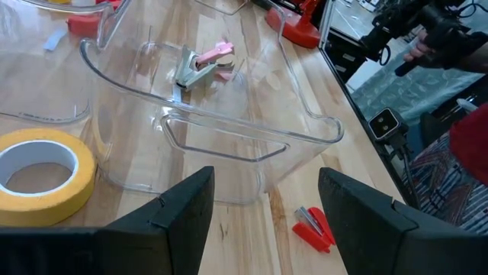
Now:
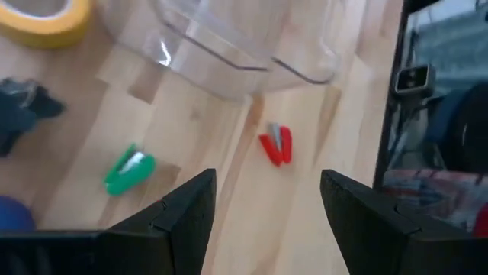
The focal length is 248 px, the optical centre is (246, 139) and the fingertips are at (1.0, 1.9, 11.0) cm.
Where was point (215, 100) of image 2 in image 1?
[236, 209]
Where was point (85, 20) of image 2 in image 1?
[93, 176]
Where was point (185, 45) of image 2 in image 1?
[189, 158]
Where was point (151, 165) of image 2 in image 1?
out of view
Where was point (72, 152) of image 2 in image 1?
out of view
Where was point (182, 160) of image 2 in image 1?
out of view
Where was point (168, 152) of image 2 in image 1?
out of view
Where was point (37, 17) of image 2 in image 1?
[50, 190]
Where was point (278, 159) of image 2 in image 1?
[324, 243]
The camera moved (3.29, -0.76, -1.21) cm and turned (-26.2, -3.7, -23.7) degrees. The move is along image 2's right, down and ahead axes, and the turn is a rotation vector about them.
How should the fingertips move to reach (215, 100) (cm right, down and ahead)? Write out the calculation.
Same point in image 1: (236, 209)
Lens distortion: small
With the camera's turn undone = (236, 209) rotated by (26.2, 3.7, 23.7) degrees = (248, 90)
Disparity in x = 248 - 215 = 33 px
Pixels from centre = 248 - 246 = 2 px
Depth = (focal length * move right - pixels from centre * move ahead) / disparity = (248 * 3.29 - 2 * (-1.21)) / 33 = (815.92 - (-2.42)) / 33 = 818.34 / 33 = 24.8 cm
Right of the camera = (x - centre x) * depth / focal length = (215 - 246) * 24.8 / 248 = -3.1 cm
Down from the camera = (y - centre y) * depth / focal length = (100 - 139) * 24.8 / 248 = -3.9 cm
From the fingertips = (right, down, depth) - fingertips = (-3.1, -3.9, 24.8) - (1.0, 1.9, 11.0) = (-4.1, -5.8, 13.8) cm
If I closed now, would that point be between the fingertips? no
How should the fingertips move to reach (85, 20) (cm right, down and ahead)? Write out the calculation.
Same point in image 1: (93, 176)
Lens distortion: small
With the camera's turn undone = (93, 176) rotated by (26.2, 3.7, 23.7) degrees = (123, -3)
Disparity in x = 123 - 85 = 38 px
Pixels from centre = 123 - 246 = -123 px
Depth = (focal length * move right - pixels from centre * move ahead) / disparity = (248 * 3.29 - (-123) * (-1.21)) / 38 = (815.92 - 148.83) / 38 = 667.09 / 38 = 17.6 cm
Right of the camera ~ -11.6 cm
Down from the camera ~ -8.6 cm
From the fingertips = (right, down, depth) - fingertips = (-11.6, -8.6, 17.6) - (1.0, 1.9, 11.0) = (-12.6, -10.5, 6.6) cm
If I closed now, would that point be between the fingertips? no
